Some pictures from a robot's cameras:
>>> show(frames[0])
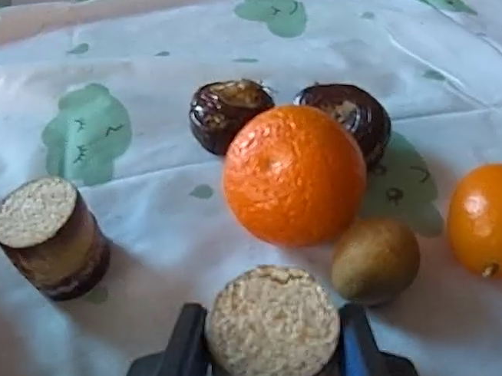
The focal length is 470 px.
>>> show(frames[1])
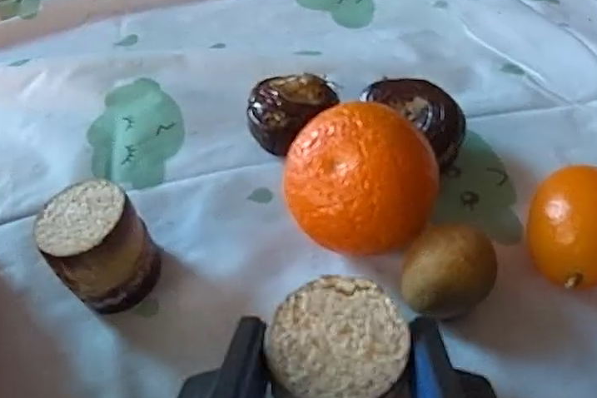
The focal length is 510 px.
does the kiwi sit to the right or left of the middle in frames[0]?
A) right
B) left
A)
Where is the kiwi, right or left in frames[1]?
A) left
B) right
B)
